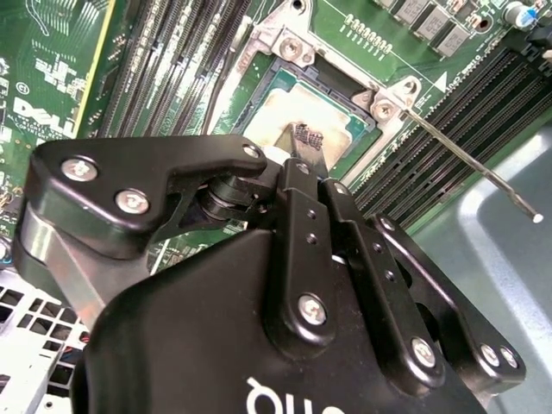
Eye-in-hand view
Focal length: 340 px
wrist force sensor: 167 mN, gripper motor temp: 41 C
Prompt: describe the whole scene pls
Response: A black gripper with exposed screws fills the lower part of the view and points at a CPU in a metal-framed socket on a green motherboard. Rows of dark memory slots run on either side of the socket, and a thin metal lever sticks out to the right. A white perforated part shows at the lower left and a smooth grey surface at the right.

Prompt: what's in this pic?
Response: A black robotic gripper reaching over a green Dell circuit board, with its fingertips near a CPU socket.

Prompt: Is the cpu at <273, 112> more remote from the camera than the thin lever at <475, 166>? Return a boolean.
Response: True

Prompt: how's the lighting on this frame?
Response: bright, with some glare on shiny parts

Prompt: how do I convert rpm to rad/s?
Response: Multiply the rpm by 2π/60, which is about 0.1047.

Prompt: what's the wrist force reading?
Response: 167 mN

